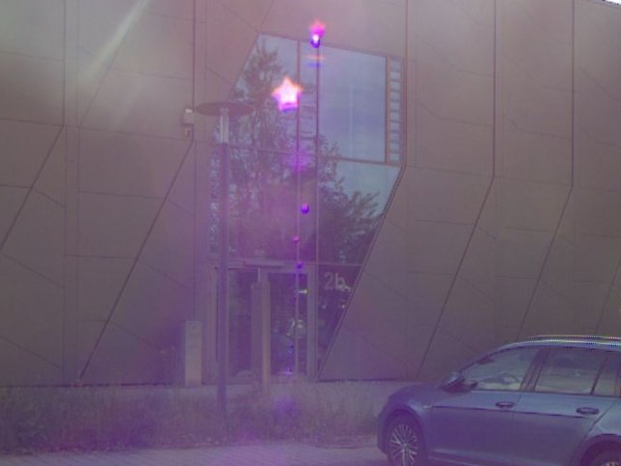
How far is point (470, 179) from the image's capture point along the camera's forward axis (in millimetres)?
24100

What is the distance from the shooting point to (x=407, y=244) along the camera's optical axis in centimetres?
2279

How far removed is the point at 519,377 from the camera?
27.8 ft

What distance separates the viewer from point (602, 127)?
2665cm

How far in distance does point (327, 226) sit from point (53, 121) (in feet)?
95.5

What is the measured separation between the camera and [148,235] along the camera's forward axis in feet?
63.7

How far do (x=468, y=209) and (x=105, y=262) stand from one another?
31.3ft

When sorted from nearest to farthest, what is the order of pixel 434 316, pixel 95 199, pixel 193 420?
pixel 193 420, pixel 95 199, pixel 434 316

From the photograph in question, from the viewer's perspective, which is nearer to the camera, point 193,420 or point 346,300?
point 193,420

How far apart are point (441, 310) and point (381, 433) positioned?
44.4 ft

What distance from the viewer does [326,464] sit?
9.82 m

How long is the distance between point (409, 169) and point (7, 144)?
948 cm

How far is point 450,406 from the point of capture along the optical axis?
918 centimetres

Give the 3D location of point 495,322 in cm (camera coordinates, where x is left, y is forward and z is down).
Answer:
(-468, 2414, 218)

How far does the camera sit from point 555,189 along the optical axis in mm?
25497

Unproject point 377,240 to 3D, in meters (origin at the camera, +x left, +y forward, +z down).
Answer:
(-1.57, 22.38, 0.19)

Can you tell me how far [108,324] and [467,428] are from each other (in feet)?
37.2

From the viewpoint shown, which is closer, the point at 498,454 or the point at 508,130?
the point at 498,454

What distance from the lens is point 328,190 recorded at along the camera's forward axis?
4953 centimetres

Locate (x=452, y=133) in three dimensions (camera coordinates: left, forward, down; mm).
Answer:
(-3510, 23970, -2350)

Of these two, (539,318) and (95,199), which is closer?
(95,199)

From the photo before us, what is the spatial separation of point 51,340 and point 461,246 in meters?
10.4

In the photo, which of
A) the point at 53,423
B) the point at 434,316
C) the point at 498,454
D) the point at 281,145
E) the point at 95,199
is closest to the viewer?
the point at 498,454
